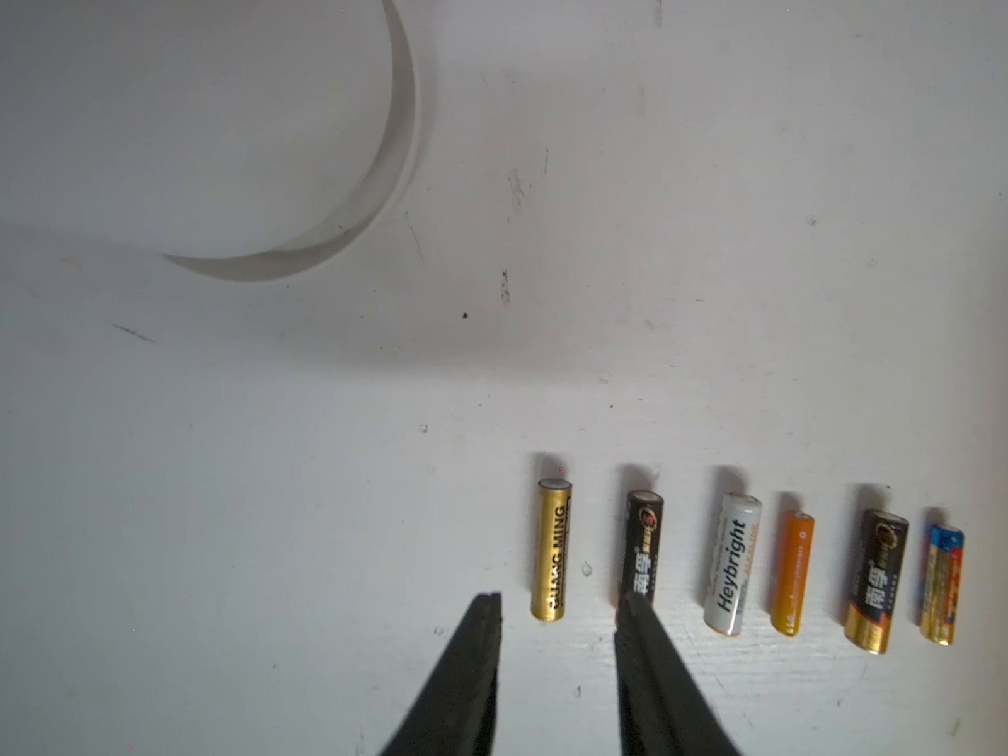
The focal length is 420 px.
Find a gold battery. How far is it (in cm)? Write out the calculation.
Pixel: (552, 486)
Edges: (547, 621), (555, 478)
Size in pixels = sqrt((555 - 547)^2 + (621 - 478)^2) = 143 px
Physical size ≈ 5.1 cm
Distance = focal length * physical size / size in pixels = 420 * 5.1 / 143 = 15.0 cm
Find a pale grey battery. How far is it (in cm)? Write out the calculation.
Pixel: (741, 508)
Edges: (720, 632), (743, 494)
Size in pixels = sqrt((743 - 720)^2 + (632 - 494)^2) = 140 px
Physical size ≈ 5.0 cm
Distance = focal length * physical size / size in pixels = 420 * 5.0 / 140 = 15.0 cm
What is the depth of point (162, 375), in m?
0.167
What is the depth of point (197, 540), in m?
0.169
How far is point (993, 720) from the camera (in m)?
0.178
